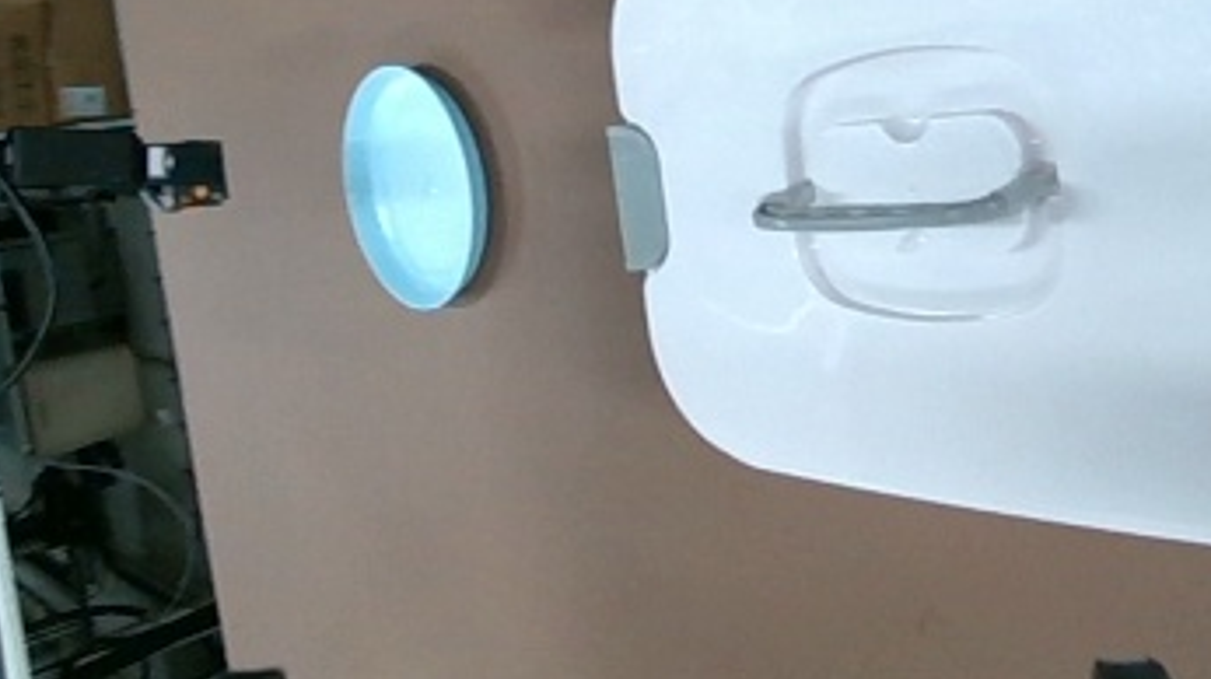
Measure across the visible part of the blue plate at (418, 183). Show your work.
Physical size ≈ 18.8 cm
Edges: (418, 68), (418, 309)
Apparent size = 309 - 68 = 241 px
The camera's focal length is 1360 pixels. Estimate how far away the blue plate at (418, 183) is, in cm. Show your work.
Distance = focal length · physical size / apparent size = 1360 · 18.8 / 241 = 106.1 cm
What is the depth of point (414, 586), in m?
1.149
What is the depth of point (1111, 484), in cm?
45.1
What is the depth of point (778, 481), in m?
0.796
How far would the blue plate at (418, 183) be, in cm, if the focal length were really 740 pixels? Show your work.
Distance = focal length · physical size / apparent size = 740 · 18.8 / 241 = 57.7 cm
